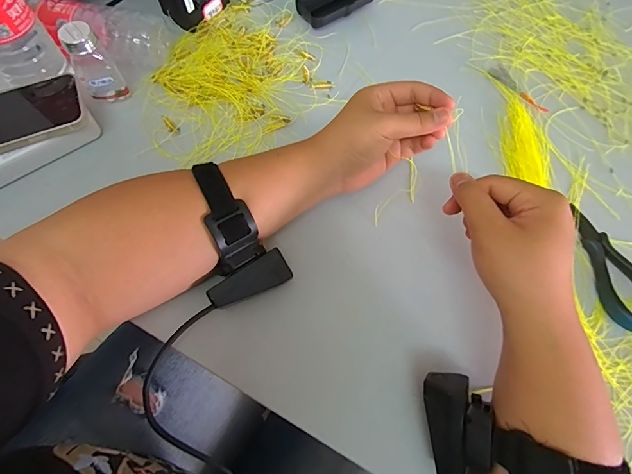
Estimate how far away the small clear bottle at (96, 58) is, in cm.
38.3
